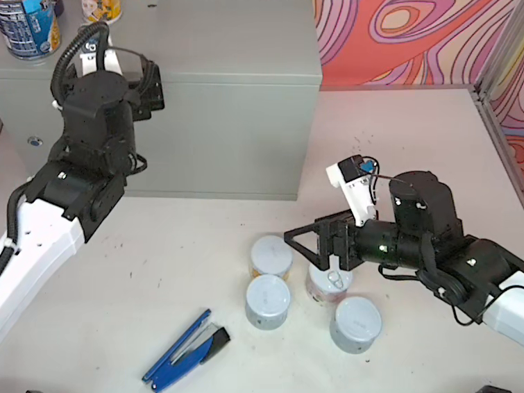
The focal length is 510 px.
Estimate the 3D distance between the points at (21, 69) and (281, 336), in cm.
60.8
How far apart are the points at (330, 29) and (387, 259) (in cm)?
65.5
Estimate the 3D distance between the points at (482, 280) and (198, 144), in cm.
66.0
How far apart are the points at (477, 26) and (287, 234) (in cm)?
77.8
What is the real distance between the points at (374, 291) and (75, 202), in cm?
60.8
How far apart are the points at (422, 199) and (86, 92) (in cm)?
39.2
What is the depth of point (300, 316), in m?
0.887
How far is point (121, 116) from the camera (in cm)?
54.7
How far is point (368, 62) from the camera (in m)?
1.238
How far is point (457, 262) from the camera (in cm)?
57.2
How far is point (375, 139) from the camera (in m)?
1.151
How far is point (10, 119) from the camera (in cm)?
87.3
